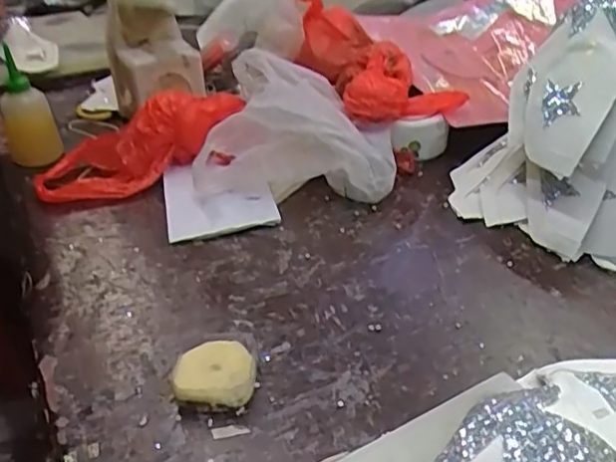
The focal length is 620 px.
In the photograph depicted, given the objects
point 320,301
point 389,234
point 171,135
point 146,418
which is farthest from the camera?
point 171,135

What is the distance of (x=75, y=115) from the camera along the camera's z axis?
3.465ft

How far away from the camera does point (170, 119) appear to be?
0.80m

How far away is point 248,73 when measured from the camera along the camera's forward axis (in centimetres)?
86.6

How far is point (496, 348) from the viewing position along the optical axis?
52.4cm

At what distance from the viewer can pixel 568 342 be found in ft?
1.75

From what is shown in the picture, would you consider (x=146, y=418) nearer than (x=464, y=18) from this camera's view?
Yes

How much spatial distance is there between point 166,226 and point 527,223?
39.6cm

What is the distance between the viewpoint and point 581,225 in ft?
2.04

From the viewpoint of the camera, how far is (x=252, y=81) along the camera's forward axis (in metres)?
0.88

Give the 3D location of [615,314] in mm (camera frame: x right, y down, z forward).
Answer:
(279, 76, 562)

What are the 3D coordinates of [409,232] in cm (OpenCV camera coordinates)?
(11.2, 0.2, 68.5)

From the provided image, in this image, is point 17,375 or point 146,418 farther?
point 17,375

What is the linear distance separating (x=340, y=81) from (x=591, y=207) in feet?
1.19

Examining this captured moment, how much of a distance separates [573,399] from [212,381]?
26.1cm

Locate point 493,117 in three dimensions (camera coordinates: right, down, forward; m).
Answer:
(0.244, -0.148, 0.811)

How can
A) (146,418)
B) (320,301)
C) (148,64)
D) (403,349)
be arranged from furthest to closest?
(148,64) > (320,301) > (403,349) > (146,418)

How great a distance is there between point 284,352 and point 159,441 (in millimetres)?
128

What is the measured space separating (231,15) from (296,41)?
0.17 metres

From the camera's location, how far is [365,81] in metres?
0.77

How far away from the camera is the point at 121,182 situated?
2.603ft

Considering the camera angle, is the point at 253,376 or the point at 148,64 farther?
the point at 148,64

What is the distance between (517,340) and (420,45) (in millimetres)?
501
